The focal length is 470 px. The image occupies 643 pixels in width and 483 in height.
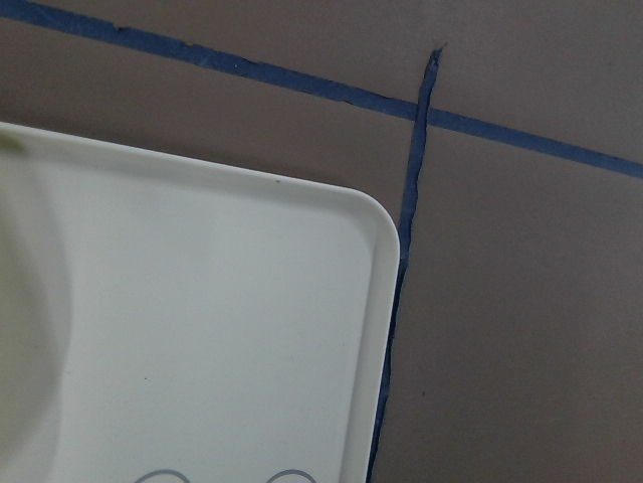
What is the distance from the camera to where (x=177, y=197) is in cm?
23.1

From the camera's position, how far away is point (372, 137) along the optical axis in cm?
26.3

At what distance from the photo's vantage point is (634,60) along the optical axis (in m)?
0.320

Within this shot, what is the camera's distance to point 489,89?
0.936ft

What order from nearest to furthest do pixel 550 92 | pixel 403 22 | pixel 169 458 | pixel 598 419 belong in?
pixel 169 458
pixel 403 22
pixel 550 92
pixel 598 419

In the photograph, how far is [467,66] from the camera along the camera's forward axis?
0.918 feet

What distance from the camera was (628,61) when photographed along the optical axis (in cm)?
31.8

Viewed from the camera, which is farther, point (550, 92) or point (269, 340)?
point (550, 92)

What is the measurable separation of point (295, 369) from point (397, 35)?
0.195 meters

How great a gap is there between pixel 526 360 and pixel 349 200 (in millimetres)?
164

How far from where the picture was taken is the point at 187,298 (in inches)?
9.27

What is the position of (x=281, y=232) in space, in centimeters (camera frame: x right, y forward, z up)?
(-2.1, 24.8, 0.6)

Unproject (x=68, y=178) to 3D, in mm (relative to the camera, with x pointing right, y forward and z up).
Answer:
(-117, 216, 30)

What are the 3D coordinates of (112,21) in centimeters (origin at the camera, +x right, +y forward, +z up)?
(-9.9, 22.0, 10.5)

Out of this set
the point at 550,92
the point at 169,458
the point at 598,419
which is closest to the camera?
the point at 169,458

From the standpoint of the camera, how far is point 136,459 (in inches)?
9.11

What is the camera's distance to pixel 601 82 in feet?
1.023

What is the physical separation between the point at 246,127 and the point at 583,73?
227 mm

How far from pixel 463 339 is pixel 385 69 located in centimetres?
16.8

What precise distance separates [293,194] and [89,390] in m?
0.138

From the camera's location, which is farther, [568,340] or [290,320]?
[568,340]

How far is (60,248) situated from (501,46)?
10.68 inches
